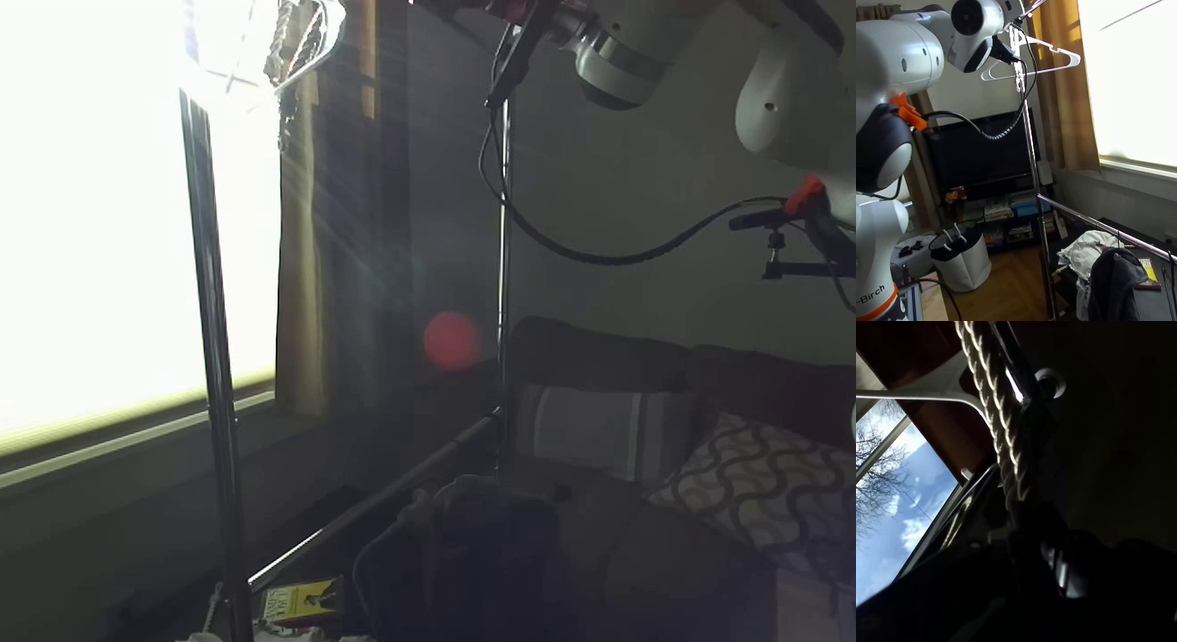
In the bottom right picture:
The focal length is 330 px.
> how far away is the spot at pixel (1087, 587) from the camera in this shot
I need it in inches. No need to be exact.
Somewhere near 4 inches.
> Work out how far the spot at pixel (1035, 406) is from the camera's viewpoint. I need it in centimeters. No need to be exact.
It's about 33 centimeters away.
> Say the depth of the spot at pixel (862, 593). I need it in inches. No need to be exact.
It's roughly 39 inches from the lens.
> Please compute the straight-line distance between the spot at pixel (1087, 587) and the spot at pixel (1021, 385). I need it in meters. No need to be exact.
I'd say 0.24 meters.
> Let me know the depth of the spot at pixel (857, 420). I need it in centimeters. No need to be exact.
Around 88 centimeters.
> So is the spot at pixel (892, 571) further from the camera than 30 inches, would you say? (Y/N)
Y.
